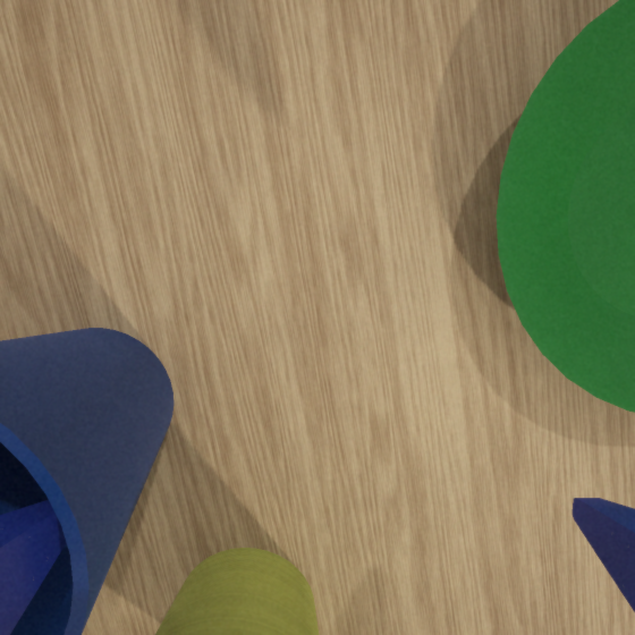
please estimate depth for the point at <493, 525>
0.192 metres.
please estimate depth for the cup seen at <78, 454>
0.098 metres.
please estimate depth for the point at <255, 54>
0.161 metres.
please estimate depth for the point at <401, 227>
0.171 metres.
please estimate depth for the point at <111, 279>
0.174 metres.
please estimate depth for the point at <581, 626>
0.201 metres.
